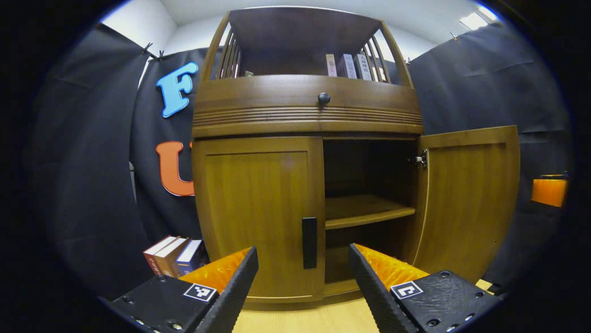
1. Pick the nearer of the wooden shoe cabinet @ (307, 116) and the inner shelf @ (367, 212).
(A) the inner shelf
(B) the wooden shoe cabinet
(B) the wooden shoe cabinet
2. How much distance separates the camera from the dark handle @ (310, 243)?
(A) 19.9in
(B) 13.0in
(B) 13.0in
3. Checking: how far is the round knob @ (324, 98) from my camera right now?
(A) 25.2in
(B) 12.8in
(B) 12.8in
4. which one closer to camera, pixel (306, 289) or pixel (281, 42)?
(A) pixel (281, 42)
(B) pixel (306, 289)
(B) pixel (306, 289)
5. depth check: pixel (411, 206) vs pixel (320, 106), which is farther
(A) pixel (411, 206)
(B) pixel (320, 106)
(A) pixel (411, 206)
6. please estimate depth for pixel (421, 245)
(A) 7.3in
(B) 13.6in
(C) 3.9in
(B) 13.6in
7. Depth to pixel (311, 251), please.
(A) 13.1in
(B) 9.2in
(A) 13.1in
